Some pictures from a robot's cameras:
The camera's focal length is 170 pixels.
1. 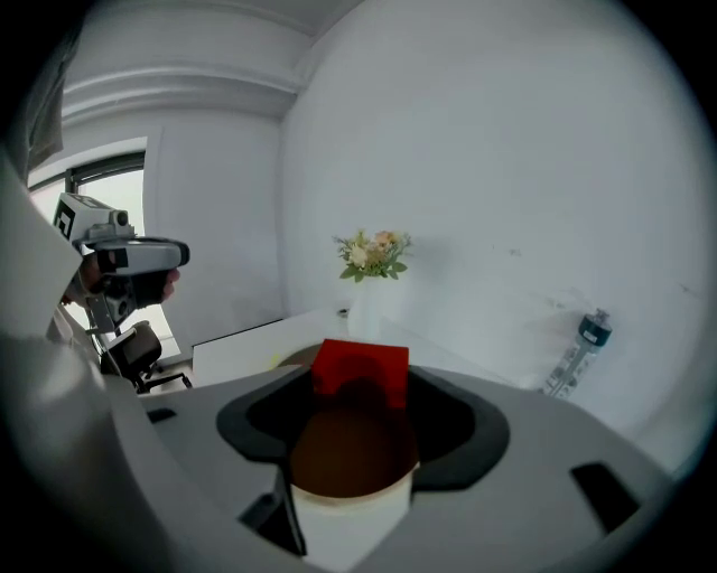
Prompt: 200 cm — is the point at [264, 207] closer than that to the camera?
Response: Yes

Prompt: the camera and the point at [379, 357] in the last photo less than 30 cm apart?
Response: Yes

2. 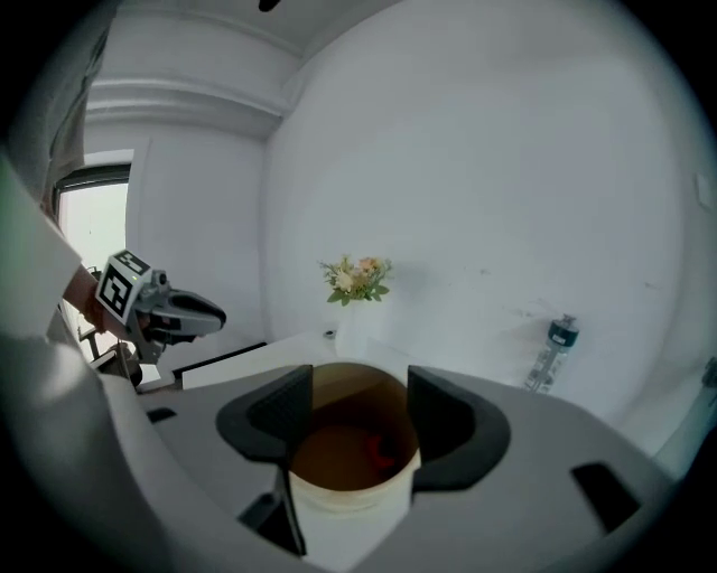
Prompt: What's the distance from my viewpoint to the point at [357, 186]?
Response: ~57.4 cm

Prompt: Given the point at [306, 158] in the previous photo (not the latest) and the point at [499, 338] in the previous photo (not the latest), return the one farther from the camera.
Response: The point at [306, 158] in the previous photo (not the latest)

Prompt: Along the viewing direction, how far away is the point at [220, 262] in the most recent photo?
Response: ~110.8 cm

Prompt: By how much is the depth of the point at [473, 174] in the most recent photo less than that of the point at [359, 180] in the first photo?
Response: 23.4 cm

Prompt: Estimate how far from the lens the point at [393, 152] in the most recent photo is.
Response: ~46.4 cm

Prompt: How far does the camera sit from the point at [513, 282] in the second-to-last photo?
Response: ~30.1 cm

